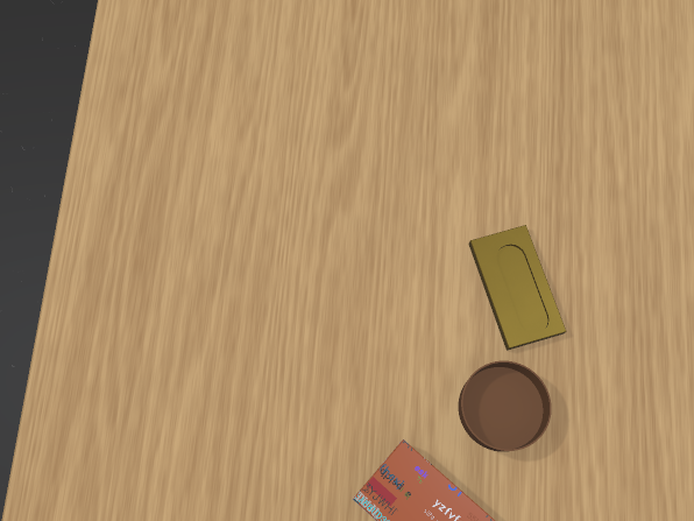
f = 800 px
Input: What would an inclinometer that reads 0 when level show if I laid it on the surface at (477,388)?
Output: About 0 degrees.
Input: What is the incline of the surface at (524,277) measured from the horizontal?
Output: About 1 degree.
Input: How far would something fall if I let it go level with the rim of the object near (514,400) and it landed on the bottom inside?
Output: About 17 mm.
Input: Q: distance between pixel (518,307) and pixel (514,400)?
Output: About 73 mm.
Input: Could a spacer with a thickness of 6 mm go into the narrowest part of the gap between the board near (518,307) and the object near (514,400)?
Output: Yes.
